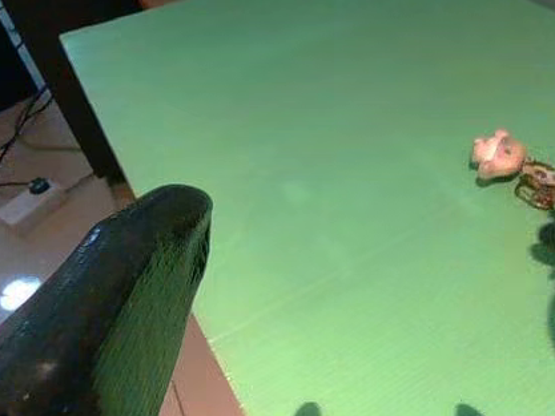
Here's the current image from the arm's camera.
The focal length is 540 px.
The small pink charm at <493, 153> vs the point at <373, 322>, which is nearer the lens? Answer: The point at <373, 322>
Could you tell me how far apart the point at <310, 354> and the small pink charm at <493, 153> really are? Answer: Roughly 18.8cm
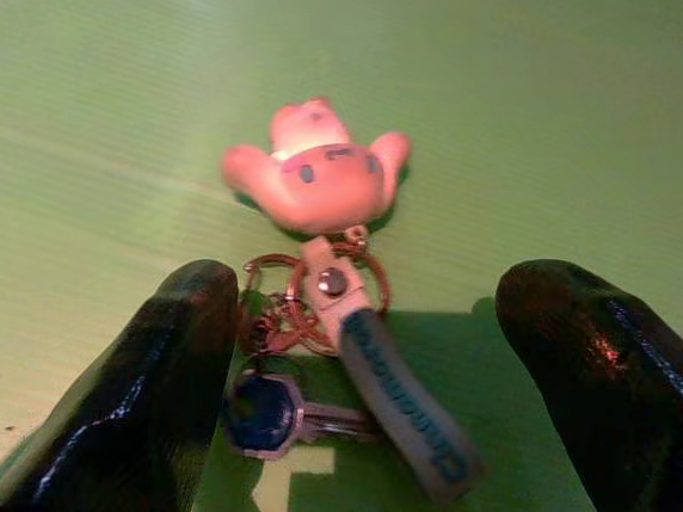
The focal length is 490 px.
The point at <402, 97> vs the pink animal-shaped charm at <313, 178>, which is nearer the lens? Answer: The pink animal-shaped charm at <313, 178>
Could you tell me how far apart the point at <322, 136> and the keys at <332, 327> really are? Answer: Roughly 4.9cm
